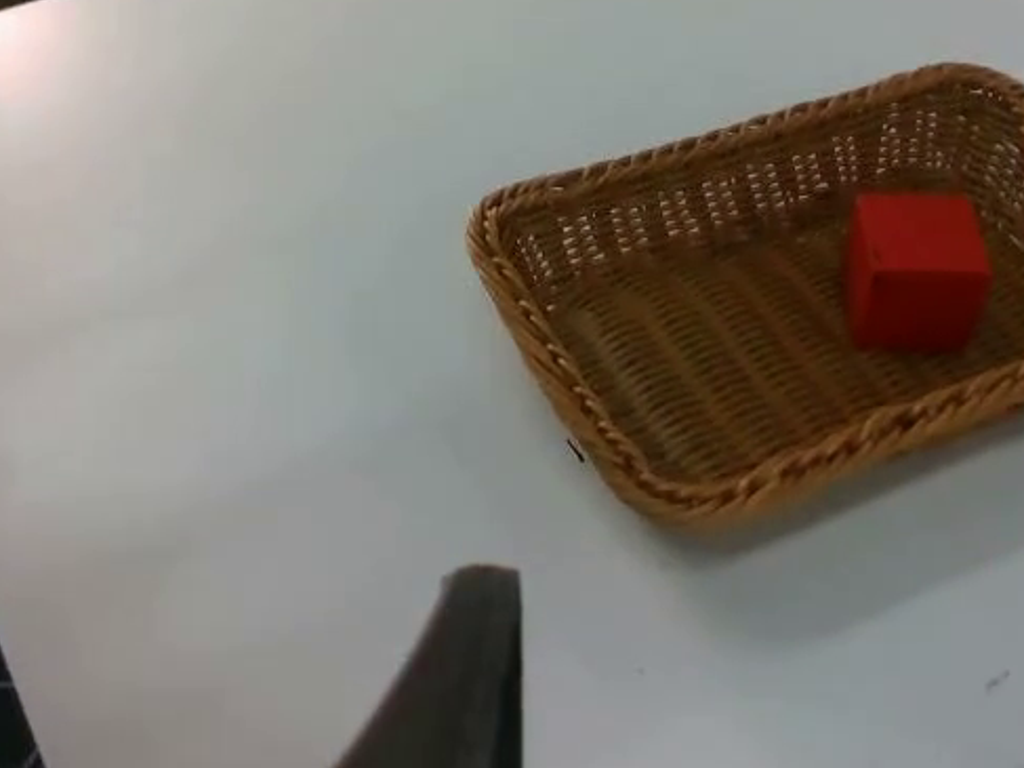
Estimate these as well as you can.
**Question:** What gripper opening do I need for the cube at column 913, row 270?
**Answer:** The cube at column 913, row 270: about 6.1 cm.

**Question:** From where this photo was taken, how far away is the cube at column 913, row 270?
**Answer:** Estimated at 53.1 cm.

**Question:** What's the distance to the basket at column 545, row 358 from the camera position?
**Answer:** It's 50.4 cm away.

